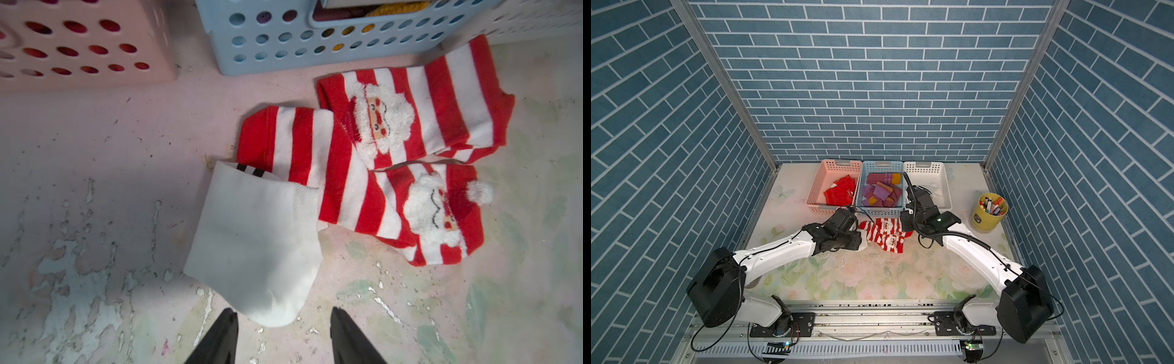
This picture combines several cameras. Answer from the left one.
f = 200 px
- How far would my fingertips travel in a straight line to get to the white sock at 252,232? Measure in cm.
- approx 5.2cm
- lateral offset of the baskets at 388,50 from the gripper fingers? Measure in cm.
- From here, 8.3cm right.
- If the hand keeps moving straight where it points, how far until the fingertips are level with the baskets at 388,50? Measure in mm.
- Around 133mm to go.
